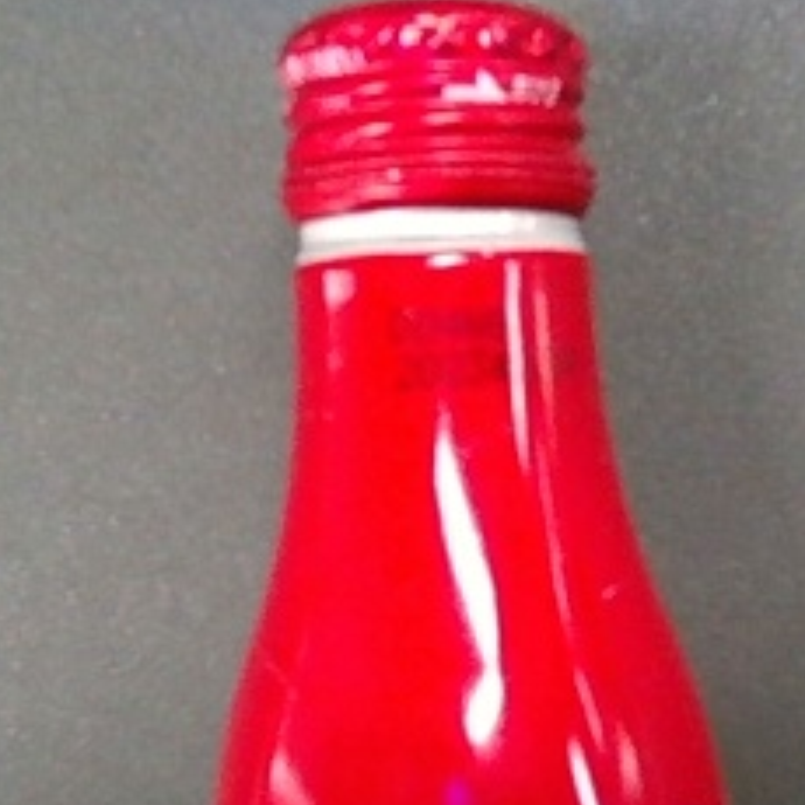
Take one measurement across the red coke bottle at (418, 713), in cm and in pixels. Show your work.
Actual size ≈ 4.2 cm
Edges: (232, 713), (701, 713)
Apparent size = 701 − 232 = 469 px
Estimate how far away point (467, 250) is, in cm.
11.2
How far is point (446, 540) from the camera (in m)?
0.11
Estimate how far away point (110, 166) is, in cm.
15.0
